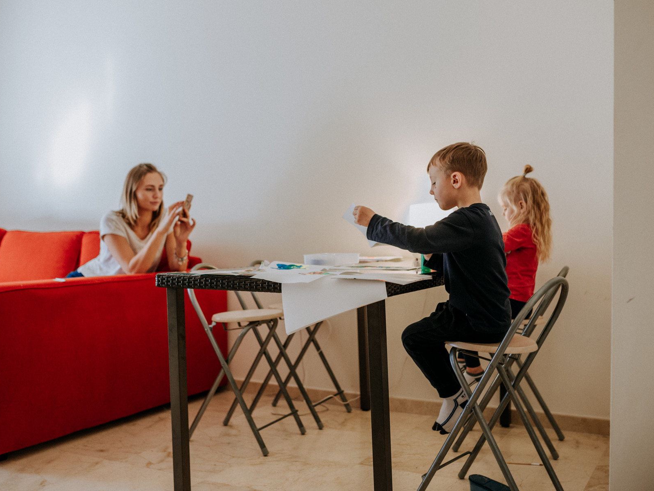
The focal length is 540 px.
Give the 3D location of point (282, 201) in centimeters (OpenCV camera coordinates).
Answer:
(-23, -23, 283)

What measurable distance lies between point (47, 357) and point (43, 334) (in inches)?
3.6

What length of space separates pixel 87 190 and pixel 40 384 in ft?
5.80

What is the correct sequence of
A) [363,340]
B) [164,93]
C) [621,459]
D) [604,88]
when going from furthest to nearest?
1. [164,93]
2. [363,340]
3. [604,88]
4. [621,459]

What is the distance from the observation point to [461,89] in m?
2.42

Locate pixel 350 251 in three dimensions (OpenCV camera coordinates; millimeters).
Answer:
(113, 27, 2663)

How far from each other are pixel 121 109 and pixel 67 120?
0.50 m

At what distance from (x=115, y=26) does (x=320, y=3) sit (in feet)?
4.62

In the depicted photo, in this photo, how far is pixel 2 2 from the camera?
3745 mm

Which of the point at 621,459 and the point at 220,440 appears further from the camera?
the point at 220,440

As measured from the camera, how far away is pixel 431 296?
250 centimetres

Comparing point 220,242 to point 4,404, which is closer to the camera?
point 4,404

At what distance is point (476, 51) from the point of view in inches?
93.7

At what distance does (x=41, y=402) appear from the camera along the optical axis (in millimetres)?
2009

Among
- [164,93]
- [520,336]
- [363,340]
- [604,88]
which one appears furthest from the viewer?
[164,93]

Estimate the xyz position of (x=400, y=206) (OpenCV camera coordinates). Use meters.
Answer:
(0.35, -0.18, 2.54)

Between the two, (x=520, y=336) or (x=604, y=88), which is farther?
(x=604, y=88)

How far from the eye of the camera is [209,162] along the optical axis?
9.89 ft

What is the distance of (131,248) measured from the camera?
262 cm

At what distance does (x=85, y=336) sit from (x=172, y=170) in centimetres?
126

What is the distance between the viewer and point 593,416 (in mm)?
2216

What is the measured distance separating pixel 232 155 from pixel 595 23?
5.91 feet

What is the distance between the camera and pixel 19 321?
1.93 metres
